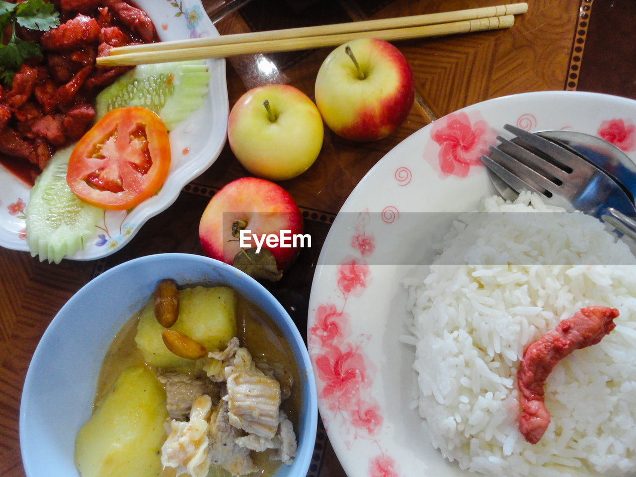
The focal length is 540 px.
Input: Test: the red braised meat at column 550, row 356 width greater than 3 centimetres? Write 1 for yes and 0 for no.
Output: 0
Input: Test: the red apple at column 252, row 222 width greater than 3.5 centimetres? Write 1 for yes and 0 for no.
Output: 1
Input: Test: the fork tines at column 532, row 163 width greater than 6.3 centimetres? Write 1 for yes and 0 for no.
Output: 0
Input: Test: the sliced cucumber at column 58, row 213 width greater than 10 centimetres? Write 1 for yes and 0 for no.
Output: 0
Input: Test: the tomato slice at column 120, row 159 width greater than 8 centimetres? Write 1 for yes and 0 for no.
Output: 0
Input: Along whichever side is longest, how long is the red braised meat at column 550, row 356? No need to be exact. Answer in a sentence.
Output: I'd put the red braised meat at column 550, row 356 at 6 centimetres.
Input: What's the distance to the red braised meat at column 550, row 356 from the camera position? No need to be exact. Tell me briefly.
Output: About 22 centimetres.
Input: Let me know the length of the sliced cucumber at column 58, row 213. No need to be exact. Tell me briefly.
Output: Approximately 6 centimetres.
